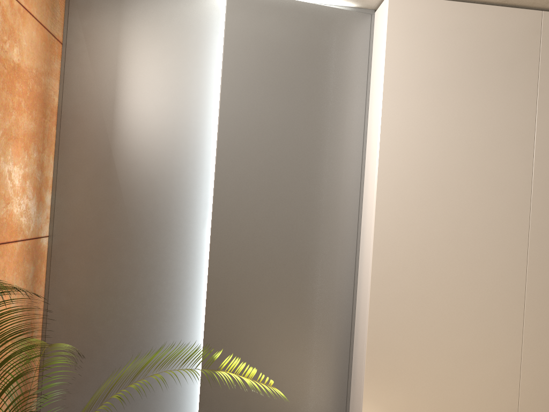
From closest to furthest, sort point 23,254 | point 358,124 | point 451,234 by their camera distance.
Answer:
point 23,254, point 451,234, point 358,124

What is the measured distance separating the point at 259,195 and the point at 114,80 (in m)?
0.95

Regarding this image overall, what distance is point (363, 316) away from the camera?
2.39m

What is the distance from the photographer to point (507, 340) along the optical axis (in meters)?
2.38

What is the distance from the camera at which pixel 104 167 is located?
2.41 meters

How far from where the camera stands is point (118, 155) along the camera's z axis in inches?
95.3

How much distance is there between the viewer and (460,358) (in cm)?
235

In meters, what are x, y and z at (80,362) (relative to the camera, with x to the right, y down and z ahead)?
(-0.98, 0.79, 2.40)

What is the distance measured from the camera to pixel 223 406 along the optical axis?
235 centimetres

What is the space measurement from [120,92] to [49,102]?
338 mm

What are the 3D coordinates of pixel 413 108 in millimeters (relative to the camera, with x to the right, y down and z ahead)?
(681, -481, 2336)

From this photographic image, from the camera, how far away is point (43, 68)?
2190 mm

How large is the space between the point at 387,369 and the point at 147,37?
206 cm

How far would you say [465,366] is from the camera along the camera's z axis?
236 centimetres

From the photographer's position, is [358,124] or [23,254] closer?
[23,254]

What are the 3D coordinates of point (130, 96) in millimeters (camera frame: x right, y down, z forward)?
(-738, -560, 2427)

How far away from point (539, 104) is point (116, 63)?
2154 millimetres

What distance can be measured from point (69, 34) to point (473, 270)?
2.34 metres

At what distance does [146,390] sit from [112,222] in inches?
34.4

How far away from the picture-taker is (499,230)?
2374mm

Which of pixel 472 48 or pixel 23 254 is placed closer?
pixel 23 254

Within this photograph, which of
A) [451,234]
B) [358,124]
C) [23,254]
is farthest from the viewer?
[358,124]

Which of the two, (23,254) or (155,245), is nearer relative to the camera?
(23,254)
